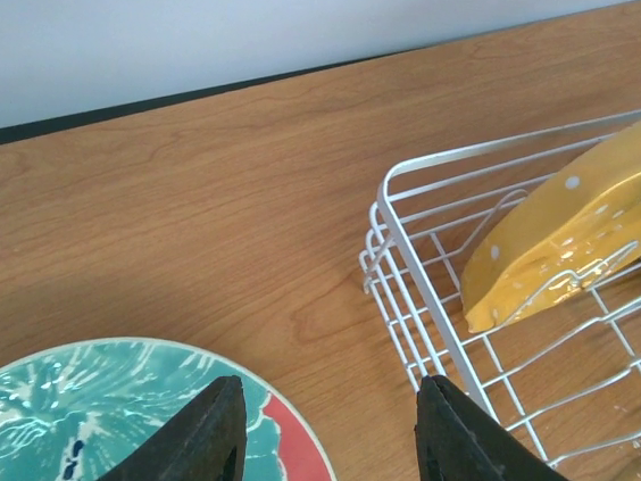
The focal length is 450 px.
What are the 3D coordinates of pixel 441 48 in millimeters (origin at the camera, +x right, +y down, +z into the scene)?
(121, -192, 443)

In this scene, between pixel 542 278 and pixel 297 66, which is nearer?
pixel 542 278

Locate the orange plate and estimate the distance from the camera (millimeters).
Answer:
(583, 227), 203 millimeters

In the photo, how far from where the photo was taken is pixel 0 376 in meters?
0.199

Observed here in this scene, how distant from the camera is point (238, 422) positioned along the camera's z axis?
0.093m

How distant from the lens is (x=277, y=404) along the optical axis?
0.222 meters

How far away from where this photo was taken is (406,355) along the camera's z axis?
0.311 metres

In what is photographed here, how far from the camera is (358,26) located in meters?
0.386

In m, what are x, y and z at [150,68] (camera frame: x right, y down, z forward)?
(-0.126, -0.128, 0.330)

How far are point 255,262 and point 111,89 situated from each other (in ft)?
0.558

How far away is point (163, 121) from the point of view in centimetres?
33.8

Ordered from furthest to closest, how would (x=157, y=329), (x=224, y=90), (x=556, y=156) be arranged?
(x=556, y=156) → (x=224, y=90) → (x=157, y=329)

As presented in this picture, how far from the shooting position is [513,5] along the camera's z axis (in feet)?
1.501

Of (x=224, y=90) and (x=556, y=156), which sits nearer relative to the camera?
(x=224, y=90)

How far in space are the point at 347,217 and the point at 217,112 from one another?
13.3cm

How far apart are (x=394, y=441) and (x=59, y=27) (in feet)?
1.095

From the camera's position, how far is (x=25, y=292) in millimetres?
271

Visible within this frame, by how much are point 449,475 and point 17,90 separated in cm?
34.6
